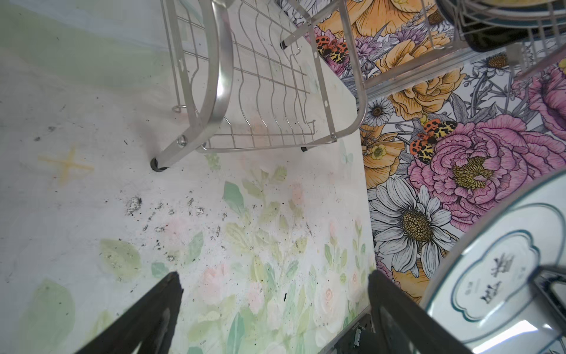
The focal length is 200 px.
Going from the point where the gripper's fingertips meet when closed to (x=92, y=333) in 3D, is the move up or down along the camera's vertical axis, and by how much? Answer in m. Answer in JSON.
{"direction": "down", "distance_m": 0.075}

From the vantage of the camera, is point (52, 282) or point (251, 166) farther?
point (251, 166)

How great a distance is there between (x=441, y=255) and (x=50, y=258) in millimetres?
887

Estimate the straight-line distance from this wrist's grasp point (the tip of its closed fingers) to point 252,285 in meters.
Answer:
0.225

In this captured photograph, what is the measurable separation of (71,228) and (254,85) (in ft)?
1.011

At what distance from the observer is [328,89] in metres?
0.634

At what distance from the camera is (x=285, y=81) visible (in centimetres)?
45.2

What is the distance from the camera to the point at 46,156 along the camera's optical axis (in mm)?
160

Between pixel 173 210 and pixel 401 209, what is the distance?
0.783 metres

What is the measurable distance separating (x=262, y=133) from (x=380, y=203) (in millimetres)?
642

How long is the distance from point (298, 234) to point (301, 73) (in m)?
0.373

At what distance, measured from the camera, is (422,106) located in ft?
2.449

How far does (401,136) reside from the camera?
30.63 inches

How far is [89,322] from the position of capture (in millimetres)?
163

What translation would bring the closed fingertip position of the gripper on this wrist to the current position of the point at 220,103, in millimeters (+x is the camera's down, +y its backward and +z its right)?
(-92, -37, -36)

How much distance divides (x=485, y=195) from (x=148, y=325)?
2.823ft

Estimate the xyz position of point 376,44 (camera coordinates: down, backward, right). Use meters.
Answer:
(-0.381, -0.646, 0.325)

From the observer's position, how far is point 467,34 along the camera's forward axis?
8.43 inches

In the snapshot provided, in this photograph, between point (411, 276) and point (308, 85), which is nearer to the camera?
point (308, 85)

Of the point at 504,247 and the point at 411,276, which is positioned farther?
the point at 411,276

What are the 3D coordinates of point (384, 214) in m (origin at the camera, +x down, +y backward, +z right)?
(0.162, -0.775, 0.422)

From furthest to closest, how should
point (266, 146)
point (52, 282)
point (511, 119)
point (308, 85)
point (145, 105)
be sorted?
point (511, 119), point (308, 85), point (266, 146), point (145, 105), point (52, 282)

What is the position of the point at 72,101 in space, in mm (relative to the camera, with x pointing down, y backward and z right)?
(-57, -177, -182)

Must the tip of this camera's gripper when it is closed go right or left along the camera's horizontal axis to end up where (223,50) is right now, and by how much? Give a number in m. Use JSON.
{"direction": "left", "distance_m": 0.032}

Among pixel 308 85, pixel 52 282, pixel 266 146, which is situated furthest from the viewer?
pixel 308 85

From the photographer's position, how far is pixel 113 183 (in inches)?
7.47

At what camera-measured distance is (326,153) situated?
0.546 meters
